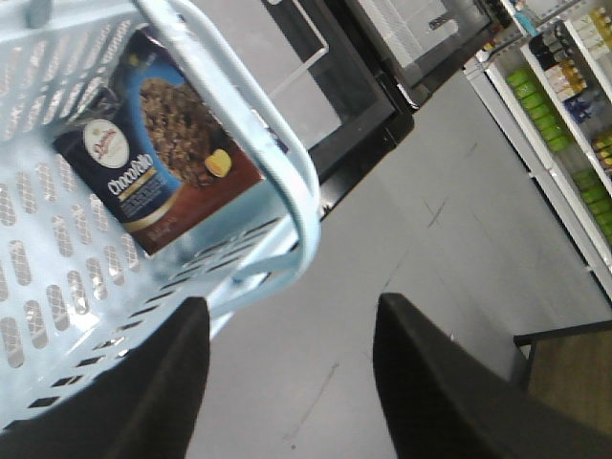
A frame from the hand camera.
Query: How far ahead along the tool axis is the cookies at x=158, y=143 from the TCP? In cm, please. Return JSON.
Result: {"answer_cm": 25.9}
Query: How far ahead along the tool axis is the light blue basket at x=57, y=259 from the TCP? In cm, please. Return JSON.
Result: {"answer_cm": 23.3}
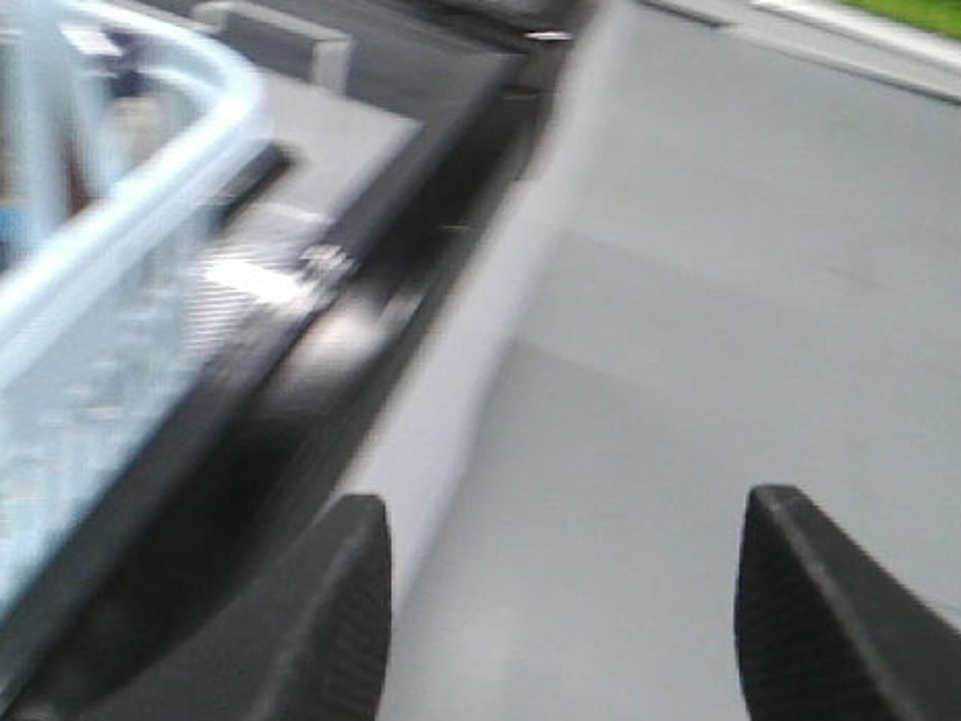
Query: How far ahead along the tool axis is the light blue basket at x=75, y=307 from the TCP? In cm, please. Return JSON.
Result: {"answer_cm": 19.1}
